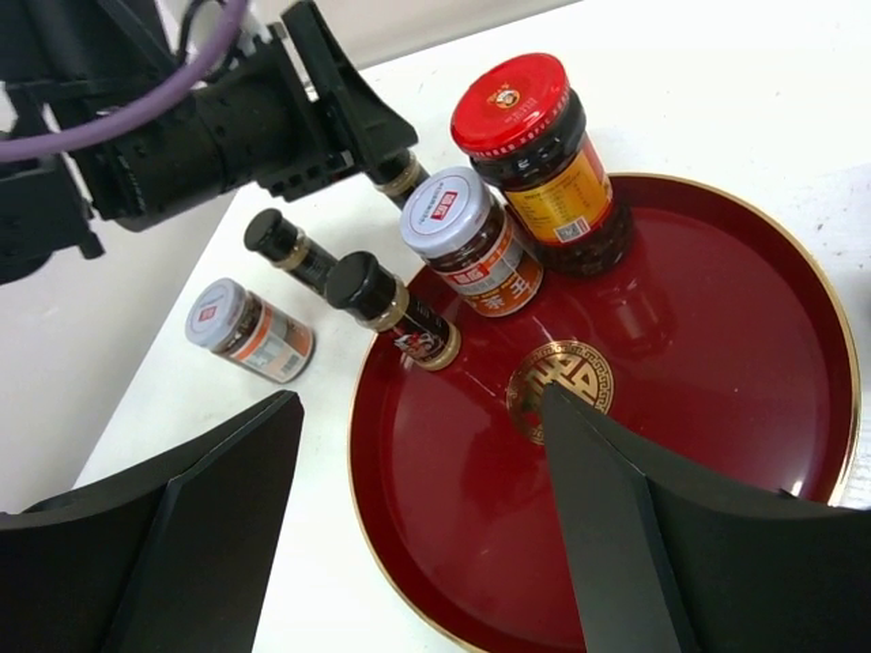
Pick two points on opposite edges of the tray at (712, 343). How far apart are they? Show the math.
Real size ≈ 29.2 cm
Opposite edges: (369, 542), (817, 268)
Size in the image = sqrt((817 - 369)^2 + (542 - 268)^2) = 525 px
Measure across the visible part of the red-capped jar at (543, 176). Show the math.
Real size ≈ 14.0 cm
Opposite edges: (492, 69), (591, 275)
Size in the image = sqrt((591 - 492)^2 + (275 - 69)^2) = 229 px
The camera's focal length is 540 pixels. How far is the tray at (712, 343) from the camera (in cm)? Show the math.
Distance from the camera = focal length * real size / size in the image = 540 * 29.2 / 525 = 30.0 cm
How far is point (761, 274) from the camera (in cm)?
29.7
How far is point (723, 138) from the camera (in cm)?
35.6
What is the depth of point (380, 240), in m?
0.515
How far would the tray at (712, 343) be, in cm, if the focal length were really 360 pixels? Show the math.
Distance from the camera = focal length * real size / size in the image = 360 * 29.2 / 525 = 20.0 cm
